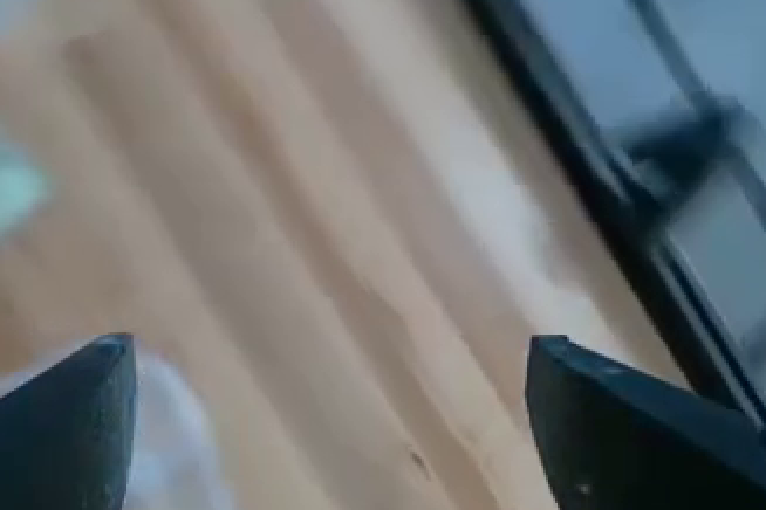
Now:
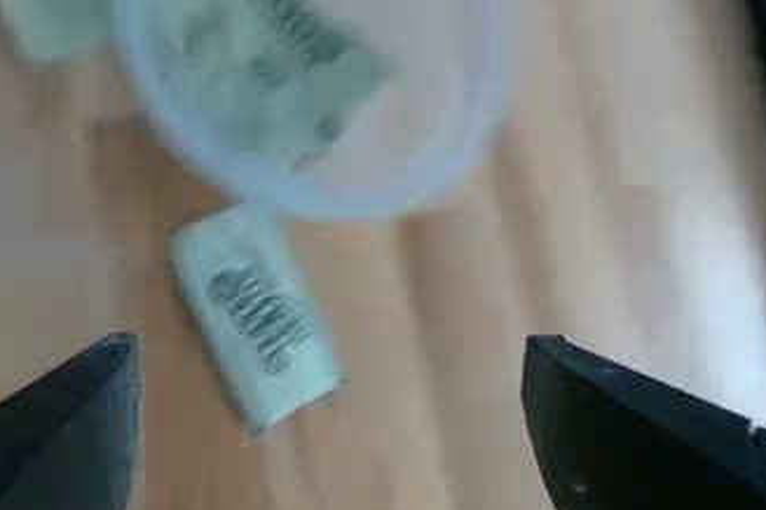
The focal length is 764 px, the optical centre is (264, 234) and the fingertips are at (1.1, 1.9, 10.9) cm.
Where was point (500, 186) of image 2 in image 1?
[149, 6]
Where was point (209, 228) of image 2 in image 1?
out of view
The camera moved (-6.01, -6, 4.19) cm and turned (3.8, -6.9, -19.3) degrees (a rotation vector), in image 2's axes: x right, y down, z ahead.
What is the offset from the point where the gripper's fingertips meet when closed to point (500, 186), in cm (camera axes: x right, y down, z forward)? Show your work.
Same point in image 1: (149, 6)
Lens distortion: small
With the camera's turn undone = (149, 6) rotated by (-3.8, 6.9, 19.3) degrees = (313, 51)
Parallax in x = 313 - 500 = -187 px
Pixels from centre = 313 - 264 = 49 px
Depth = (focal length * move right - pixels from centre * move ahead) / parallax = (764 * (-6.01) - 49 * 4.19) / (-187) = (-4591.64 - 205.31) / (-187) = -4796.95 / (-187) = 25.7 cm
Right of the camera = (x - centre x) * depth / focal length = (500 - 264) * 25.7 / 764 = 7.9 cm
Down from the camera = (y - centre y) * depth / focal length = (186 - 234) * 25.7 / 764 = -1.6 cm
From the fingertips = (right, down, depth) - fingertips = (7.9, -1.6, 25.7) - (1.1, 1.9, 10.9) = (6.8, -3.5, 14.8) cm
Between the fingers? no
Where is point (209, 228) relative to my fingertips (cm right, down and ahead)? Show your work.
Same point in image 1: out of view, so can't triangulate
Estimated depth ≈ 22.5 cm
Right of the camera = (x - centre x) * depth / focal length = (209 - 264) * 22.5 / 764 = -1.6 cm
Down from the camera = (y - centre y) * depth / focal length = (228 - 234) * 22.5 / 764 = -0.2 cm
From the fingertips = (right, down, depth) - fingertips = (-1.6, -0.2, 22.5) - (1.1, 1.9, 10.9) = (-2.7, -2.1, 11.6) cm
Between the fingers? no
